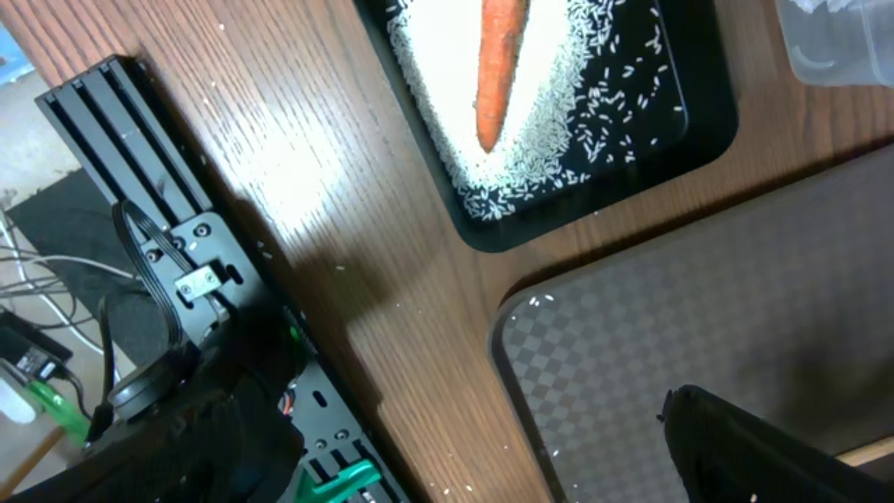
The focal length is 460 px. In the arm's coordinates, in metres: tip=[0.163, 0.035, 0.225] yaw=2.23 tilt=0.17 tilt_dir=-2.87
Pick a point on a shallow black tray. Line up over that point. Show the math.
Shallow black tray: at (622, 180)
Spot straight below the gripper: (428, 199)
Gap right in the image ~ 0.134 m
Gap up in the image ~ 0.016 m
Image right, in the arm's axes = (cos(yaw), sin(yaw)) = (cos(2.23), sin(2.23)) = (-0.612, 0.790)
Image up, in the arm's axes = (-sin(yaw), cos(yaw)) = (-0.790, -0.612)
Move = gap right * image right + gap up * image up = 0.134 * (-0.612, 0.790) + 0.016 * (-0.790, -0.612) = (-0.095, 0.096) m
Target = tip + move = (0.163, 0.035) + (-0.095, 0.096) = (0.068, 0.131) m
Distance to move = sqrt((-0.095)**2 + 0.096**2) = 0.135 m
Lined up already (within 0.02 m)? 0.135 >= 0.02, so no
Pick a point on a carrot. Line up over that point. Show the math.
Carrot: at (500, 50)
Spot straight below the gripper: (428, 199)
Gap right in the image ~ 0.043 m
Gap up in the image ~ 0.096 m
Image right, in the arm's axes = (cos(yaw), sin(yaw)) = (cos(2.23), sin(2.23)) = (-0.612, 0.790)
Image up, in the arm's axes = (-sin(yaw), cos(yaw)) = (-0.790, -0.612)
Move = gap right * image right + gap up * image up = 0.043 * (-0.612, 0.790) + 0.096 * (-0.790, -0.612) = (-0.102, -0.025) m
Target = tip + move = (0.163, 0.035) + (-0.102, -0.025) = (0.061, 0.010) m
Distance to move = sqrt((-0.102)**2 + (-0.025)**2) = 0.105 m
Lined up already (within 0.02 m)? 0.105 >= 0.02, so no
